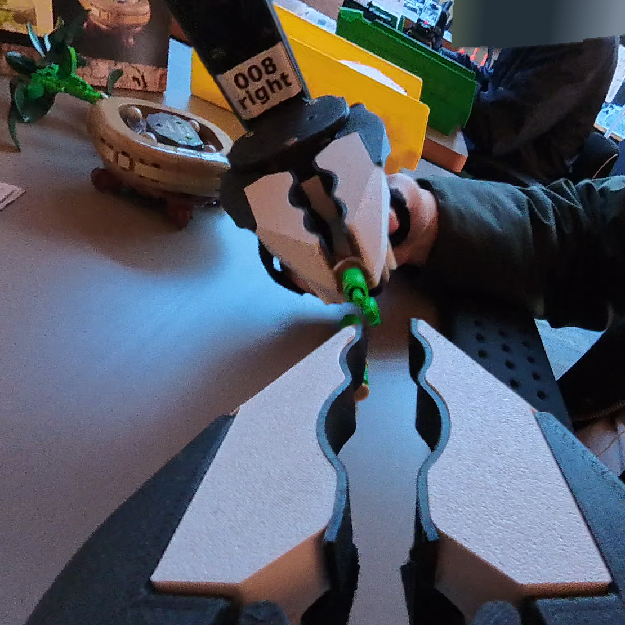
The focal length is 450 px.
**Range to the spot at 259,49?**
26 centimeters

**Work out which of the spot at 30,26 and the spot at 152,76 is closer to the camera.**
the spot at 30,26

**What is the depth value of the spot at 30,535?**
17 centimeters

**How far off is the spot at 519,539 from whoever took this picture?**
6 centimeters

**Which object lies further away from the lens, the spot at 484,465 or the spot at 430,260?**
the spot at 430,260

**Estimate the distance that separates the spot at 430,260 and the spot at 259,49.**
20 centimeters

